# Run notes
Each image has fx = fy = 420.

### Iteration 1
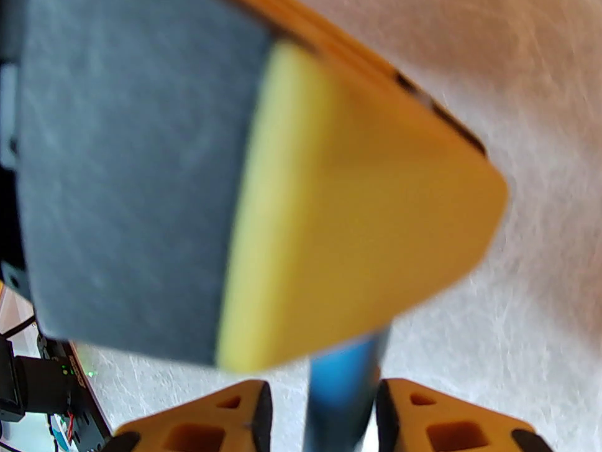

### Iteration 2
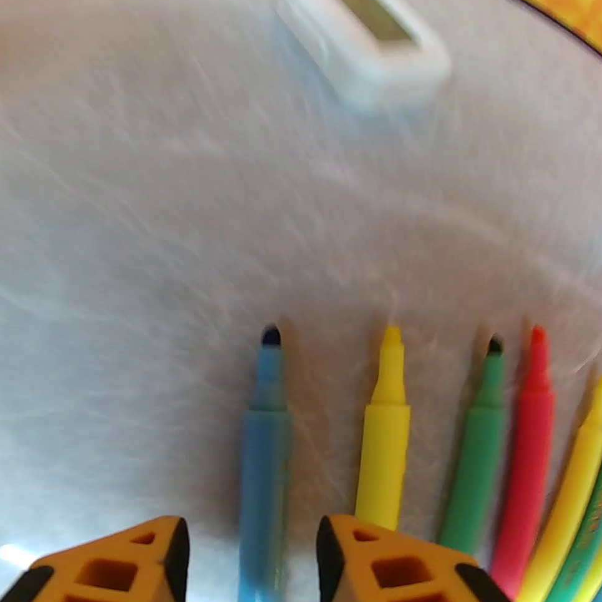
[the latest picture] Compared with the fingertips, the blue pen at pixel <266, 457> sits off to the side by 0.5 centimeters right.
